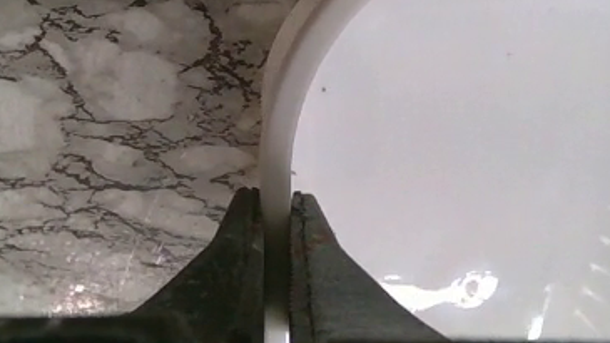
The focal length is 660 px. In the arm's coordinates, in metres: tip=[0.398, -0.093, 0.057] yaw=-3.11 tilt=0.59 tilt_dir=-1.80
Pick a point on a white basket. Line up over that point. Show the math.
White basket: pixel (559, 109)
Spot straight below the gripper: (240, 132)
Offset right in the picture ≈ 0.100 m
Offset up in the picture ≈ 0.004 m
Picture right, in the arm's axes = (cos(yaw), sin(yaw)) = (cos(-3.11), sin(-3.11)) = (-1.000, -0.032)
Picture up, in the arm's axes = (-sin(yaw), cos(yaw)) = (0.032, -1.000)
Move = offset right × picture right + offset up × picture up = 0.100 × (-1.000, -0.032) + 0.004 × (0.032, -1.000) = (-0.100, -0.007) m
New position = tip + move = (0.398, -0.093) + (-0.100, -0.007) = (0.298, -0.100) m
Distance to move = √((-0.100)² + (-0.007)²) = 0.100 m
Lined up to begin with (within 0.02 m)? 0.100 ≥ 0.02, so no
